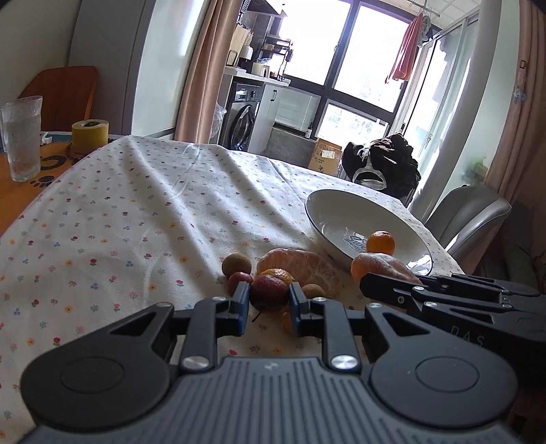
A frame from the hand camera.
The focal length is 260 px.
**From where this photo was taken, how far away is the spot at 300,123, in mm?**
2779 millimetres.

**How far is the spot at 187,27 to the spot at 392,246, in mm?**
1152 millimetres.

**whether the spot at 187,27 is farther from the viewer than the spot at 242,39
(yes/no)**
No.

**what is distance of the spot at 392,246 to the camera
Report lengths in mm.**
322 millimetres.

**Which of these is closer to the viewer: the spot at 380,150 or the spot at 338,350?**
The spot at 338,350.

